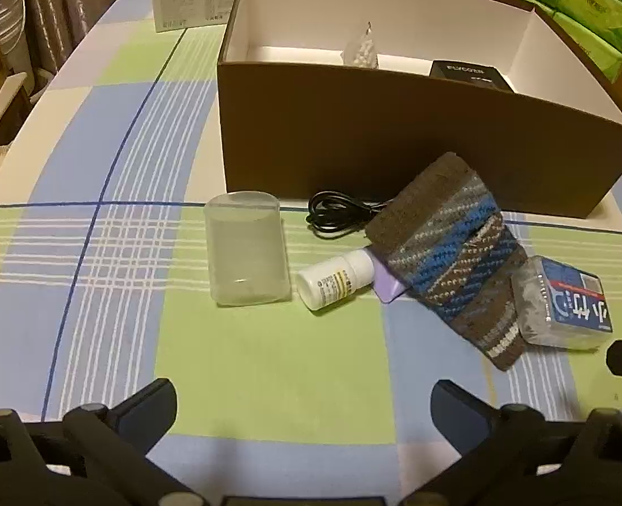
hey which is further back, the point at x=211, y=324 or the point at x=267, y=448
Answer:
point at x=211, y=324
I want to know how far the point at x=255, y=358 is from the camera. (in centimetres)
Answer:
25
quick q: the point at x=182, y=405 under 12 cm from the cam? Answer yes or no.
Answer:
no
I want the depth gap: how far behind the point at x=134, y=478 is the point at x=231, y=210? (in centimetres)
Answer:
24
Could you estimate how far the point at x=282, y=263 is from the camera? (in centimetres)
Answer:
28
